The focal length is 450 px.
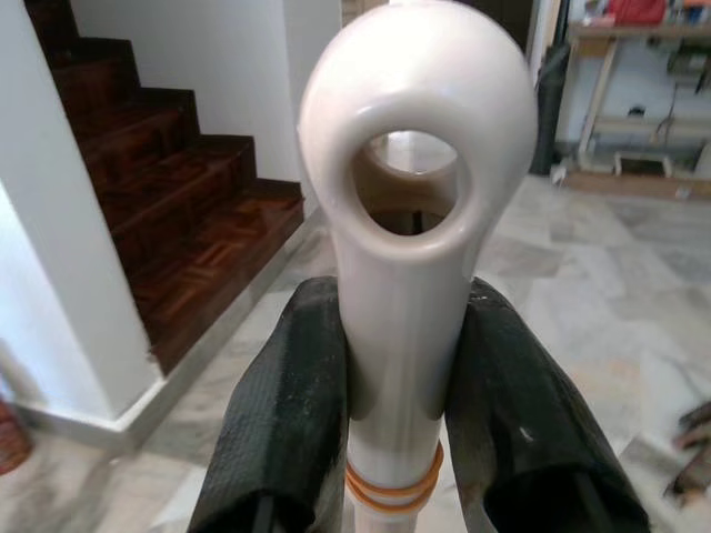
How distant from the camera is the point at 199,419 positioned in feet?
3.37

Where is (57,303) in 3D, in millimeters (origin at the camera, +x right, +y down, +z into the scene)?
(-536, 70, 797)

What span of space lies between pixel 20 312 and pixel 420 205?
3.293ft

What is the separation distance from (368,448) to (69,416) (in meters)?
1.09

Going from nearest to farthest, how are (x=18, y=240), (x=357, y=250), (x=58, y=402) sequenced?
(x=357, y=250)
(x=18, y=240)
(x=58, y=402)

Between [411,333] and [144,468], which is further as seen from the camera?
[144,468]

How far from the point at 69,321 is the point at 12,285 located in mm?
123

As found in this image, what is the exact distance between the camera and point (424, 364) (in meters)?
0.07

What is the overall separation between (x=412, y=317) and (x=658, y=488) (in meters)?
1.06

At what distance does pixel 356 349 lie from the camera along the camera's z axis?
75mm

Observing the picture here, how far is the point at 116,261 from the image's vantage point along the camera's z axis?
861mm

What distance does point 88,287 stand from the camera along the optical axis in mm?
815

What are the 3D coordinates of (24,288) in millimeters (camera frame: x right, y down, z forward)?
(-598, 43, 804)

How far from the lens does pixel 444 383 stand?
0.269 ft

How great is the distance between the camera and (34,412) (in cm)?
97.4

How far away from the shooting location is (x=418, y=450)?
93 millimetres

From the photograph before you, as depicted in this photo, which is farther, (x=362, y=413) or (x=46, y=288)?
(x=46, y=288)

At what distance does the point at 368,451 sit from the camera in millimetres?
91

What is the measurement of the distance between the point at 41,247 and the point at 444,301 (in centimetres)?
86.0

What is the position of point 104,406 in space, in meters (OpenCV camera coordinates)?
(-0.514, 0.288, 0.906)

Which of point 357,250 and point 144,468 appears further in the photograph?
point 144,468

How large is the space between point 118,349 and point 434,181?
97.6cm

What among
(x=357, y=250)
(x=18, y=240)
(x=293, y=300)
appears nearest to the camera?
(x=357, y=250)
